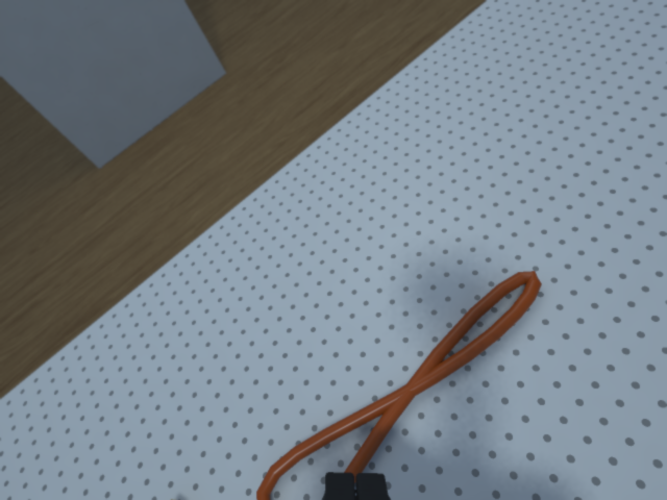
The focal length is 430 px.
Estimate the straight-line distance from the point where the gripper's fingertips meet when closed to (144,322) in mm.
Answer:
185

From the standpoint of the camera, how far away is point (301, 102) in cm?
140.2

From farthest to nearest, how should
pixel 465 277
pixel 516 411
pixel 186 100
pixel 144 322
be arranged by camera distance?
pixel 186 100, pixel 144 322, pixel 465 277, pixel 516 411

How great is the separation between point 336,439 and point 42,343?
4.140 ft

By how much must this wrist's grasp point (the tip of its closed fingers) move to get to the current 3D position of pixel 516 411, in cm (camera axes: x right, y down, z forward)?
(7.0, -0.7, 4.1)

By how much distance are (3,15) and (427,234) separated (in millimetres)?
1496

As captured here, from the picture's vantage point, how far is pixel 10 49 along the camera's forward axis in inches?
48.49

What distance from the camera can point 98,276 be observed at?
123.9 cm

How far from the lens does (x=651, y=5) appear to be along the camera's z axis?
0.28 m

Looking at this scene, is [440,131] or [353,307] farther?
[440,131]

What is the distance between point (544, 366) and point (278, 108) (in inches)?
53.96

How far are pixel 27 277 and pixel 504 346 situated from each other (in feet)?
5.07

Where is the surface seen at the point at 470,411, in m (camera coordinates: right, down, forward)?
(0.059, 0.070, 0.184)

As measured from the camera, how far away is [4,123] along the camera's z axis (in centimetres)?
206.0

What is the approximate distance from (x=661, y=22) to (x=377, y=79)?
1.14 metres

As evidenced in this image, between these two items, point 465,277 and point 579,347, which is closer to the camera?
point 579,347

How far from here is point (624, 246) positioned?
0.20 m

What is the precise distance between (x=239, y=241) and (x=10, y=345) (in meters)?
1.27

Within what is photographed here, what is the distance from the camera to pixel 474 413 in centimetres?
18.3

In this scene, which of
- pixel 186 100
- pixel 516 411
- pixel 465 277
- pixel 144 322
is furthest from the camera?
pixel 186 100

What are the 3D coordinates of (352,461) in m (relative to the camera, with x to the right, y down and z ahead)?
(0.008, 0.090, 0.182)

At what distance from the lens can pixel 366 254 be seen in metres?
0.24

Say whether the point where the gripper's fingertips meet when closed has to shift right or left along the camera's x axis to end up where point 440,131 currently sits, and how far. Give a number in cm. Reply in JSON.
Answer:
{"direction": "right", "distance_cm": 6.3}

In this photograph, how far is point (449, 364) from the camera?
19.1cm

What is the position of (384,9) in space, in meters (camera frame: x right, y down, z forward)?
(0.185, -0.879, 1.562)

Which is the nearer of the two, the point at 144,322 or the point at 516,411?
the point at 516,411
